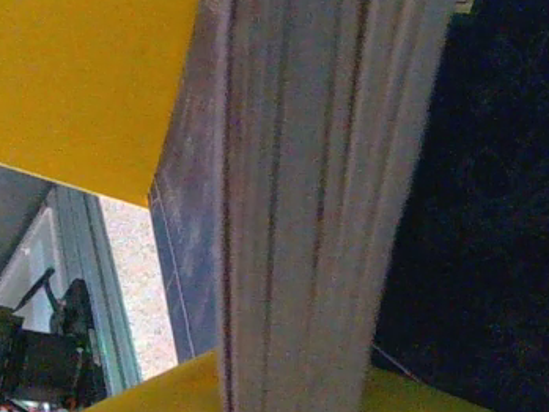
Query: the point at (19, 346) or the point at (502, 123) nearer to camera
Result: The point at (502, 123).
Query: How far back from the lens is the point at (65, 175) (millimeters)? No need to be exact.
Result: About 212 mm.
Query: How far away from the viewer does the point at (109, 142) sit (millimeters)? No need to be exact.
Result: About 214 mm.
